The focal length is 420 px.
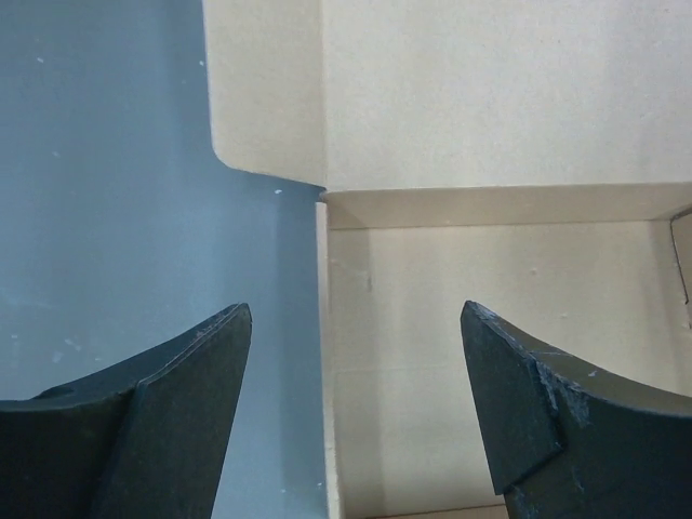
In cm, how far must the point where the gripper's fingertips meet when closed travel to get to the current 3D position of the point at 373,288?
12.6

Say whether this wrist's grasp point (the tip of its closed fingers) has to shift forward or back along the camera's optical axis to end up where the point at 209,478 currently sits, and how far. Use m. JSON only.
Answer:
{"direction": "back", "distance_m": 0.039}

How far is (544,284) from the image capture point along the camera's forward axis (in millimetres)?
286

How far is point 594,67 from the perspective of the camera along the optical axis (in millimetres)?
226

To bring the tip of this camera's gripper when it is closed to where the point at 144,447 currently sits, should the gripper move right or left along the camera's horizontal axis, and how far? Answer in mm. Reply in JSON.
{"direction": "left", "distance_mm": 39}

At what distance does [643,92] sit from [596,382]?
22.3cm

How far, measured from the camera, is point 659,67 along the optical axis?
0.753ft

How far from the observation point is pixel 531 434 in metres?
0.090

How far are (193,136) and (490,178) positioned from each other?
19.2 cm

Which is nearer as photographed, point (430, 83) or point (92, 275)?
point (430, 83)

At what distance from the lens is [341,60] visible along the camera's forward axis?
0.211 m

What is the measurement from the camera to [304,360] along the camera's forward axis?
0.863 ft

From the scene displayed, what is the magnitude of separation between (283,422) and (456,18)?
24.5 cm

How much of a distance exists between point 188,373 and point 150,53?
0.274 meters

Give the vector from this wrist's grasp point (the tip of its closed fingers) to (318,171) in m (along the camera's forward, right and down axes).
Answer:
(0.067, -0.018, -0.065)

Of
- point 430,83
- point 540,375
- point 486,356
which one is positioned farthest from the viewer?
point 430,83

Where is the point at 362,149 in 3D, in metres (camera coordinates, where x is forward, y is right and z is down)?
(0.219, 0.006, -0.057)

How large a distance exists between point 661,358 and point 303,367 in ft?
0.797

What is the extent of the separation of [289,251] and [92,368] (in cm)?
13.7

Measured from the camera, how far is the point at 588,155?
23.2cm

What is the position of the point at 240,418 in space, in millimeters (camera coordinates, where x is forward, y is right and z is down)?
(254, -67, 96)

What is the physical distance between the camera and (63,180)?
268 mm

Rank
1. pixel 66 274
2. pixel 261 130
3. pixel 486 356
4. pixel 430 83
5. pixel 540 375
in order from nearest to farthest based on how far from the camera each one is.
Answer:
1. pixel 540 375
2. pixel 486 356
3. pixel 261 130
4. pixel 430 83
5. pixel 66 274

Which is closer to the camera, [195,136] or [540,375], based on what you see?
[540,375]

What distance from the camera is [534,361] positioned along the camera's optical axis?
9.2 centimetres

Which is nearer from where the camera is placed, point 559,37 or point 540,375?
point 540,375

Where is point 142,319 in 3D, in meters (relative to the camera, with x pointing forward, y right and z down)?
(0.258, -0.129, 0.036)
